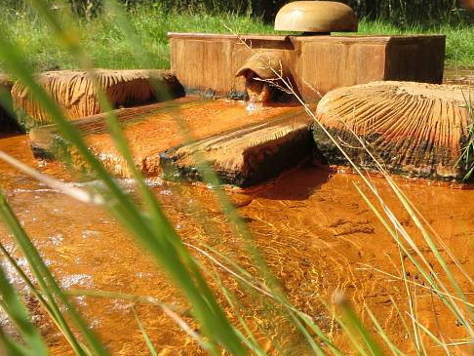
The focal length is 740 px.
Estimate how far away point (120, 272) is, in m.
2.529
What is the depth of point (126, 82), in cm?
454.3
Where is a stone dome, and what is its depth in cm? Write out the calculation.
Location: (315, 18)
Endpoints: (274, 18), (357, 18)
Size in the image = 357 - 274 = 83 px
True size ≈ 52.2 cm
Distance = focal length · true size / size in the image = 740 · 52.2 / 83 = 465.4 cm
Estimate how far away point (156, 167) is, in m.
3.373
